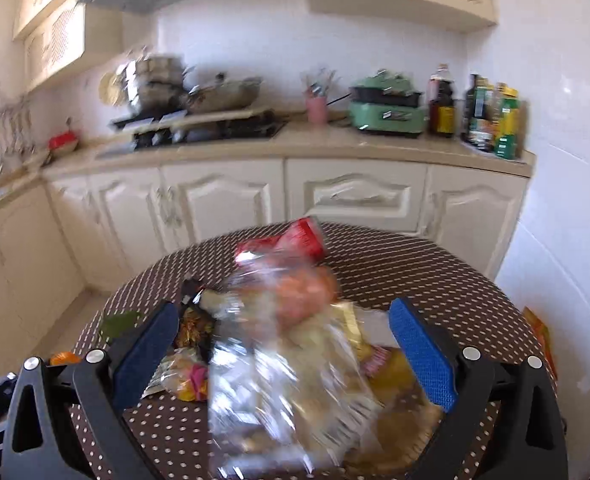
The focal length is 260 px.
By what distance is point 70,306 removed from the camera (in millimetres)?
1042

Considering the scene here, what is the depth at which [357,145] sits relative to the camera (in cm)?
65.0

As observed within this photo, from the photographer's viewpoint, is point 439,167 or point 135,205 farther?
point 135,205

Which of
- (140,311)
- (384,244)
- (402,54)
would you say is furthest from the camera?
(402,54)

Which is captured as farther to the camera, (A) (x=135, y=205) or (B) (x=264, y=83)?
(B) (x=264, y=83)

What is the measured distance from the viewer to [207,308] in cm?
25.8

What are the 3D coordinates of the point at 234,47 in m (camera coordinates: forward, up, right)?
(0.976, 0.905, -0.280)

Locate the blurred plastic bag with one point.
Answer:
[283, 389]

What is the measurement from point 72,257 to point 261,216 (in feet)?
3.88

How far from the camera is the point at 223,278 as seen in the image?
341 mm

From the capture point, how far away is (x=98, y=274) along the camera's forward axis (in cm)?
111.2

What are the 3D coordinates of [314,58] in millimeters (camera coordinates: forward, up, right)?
(976, 810, 97)

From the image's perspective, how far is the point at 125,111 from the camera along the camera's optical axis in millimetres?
1181

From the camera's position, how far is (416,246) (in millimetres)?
387

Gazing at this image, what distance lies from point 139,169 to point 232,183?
1.133ft

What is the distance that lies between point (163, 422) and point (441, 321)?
0.30 metres

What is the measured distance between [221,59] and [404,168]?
0.99 metres

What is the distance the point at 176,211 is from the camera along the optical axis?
825mm
